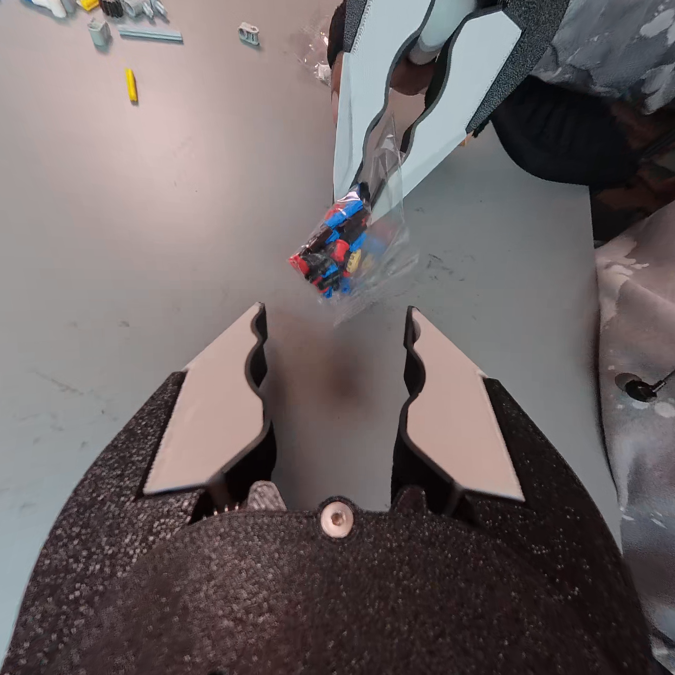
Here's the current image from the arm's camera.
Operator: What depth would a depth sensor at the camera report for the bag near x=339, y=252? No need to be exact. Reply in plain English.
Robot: The camera is 14 cm from the bag near x=339, y=252.
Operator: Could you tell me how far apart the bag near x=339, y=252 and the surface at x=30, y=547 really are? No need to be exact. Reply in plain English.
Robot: It comes to 18 cm.
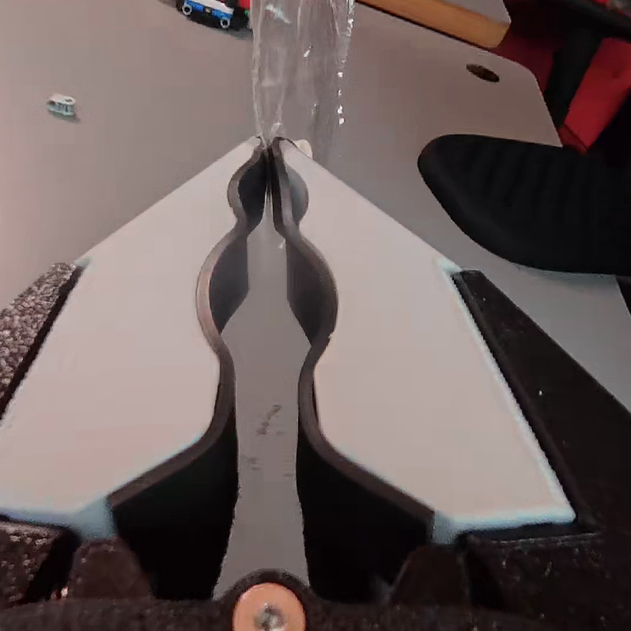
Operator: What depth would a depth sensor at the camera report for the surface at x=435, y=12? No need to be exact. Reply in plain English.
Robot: The camera is 65 cm from the surface at x=435, y=12.
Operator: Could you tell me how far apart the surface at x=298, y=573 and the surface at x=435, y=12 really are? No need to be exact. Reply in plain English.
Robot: It comes to 62 cm.
